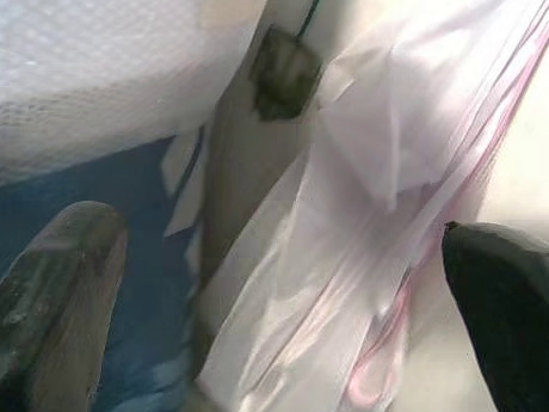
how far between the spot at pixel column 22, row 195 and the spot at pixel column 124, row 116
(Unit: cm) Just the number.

9

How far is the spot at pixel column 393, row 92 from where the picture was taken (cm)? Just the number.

40

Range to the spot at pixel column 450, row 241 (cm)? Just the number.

10

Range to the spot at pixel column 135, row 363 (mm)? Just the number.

509

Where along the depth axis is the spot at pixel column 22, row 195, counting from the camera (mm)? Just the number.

322

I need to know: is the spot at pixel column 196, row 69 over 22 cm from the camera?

yes

